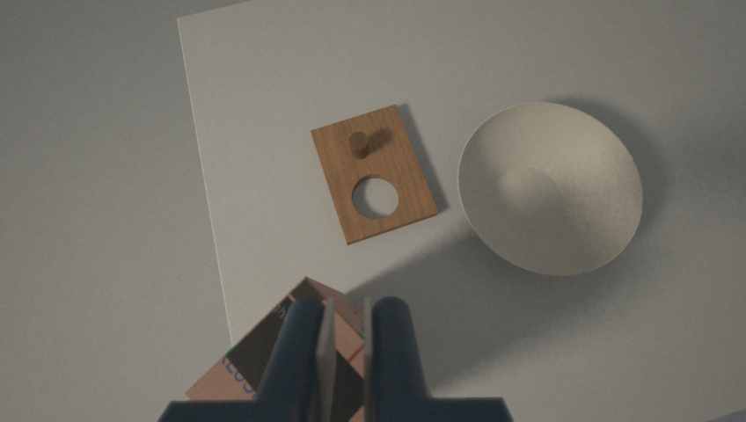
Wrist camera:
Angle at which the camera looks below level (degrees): 75
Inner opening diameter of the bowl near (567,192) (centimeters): 15
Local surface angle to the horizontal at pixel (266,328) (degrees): 0
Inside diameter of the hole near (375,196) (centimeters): 4
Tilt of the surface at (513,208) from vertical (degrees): 90
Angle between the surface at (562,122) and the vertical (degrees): 38
